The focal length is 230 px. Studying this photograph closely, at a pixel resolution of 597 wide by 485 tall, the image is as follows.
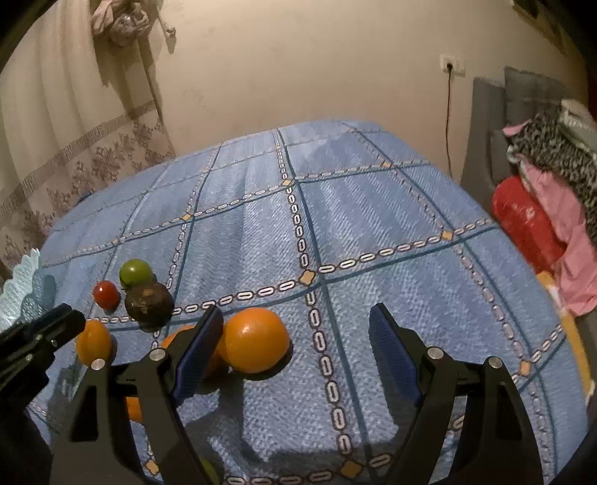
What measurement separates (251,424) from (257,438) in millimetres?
10

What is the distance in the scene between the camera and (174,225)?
0.25 m

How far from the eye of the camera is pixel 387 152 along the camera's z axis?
0.28m

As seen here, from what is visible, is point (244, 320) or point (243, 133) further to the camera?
point (243, 133)

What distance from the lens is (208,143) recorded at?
1.01 m

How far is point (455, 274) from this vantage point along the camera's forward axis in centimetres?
13.9

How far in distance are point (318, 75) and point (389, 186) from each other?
3.091ft

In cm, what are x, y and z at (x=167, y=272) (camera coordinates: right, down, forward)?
(-12.5, 2.5, 19.7)

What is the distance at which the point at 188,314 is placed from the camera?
0.16 m

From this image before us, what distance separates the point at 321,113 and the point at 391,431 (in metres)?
1.15

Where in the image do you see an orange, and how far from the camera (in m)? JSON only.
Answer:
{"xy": [258, 340], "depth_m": 0.112}

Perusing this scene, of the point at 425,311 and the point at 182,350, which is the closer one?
the point at 182,350

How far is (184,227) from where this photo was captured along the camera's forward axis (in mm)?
242

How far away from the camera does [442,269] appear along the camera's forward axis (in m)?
0.14

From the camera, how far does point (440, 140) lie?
104.3cm

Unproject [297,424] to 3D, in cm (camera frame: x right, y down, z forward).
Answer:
(0.0, 9.6, 9.7)

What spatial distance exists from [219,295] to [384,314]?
4.87 inches

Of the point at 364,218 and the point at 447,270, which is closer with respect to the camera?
the point at 447,270
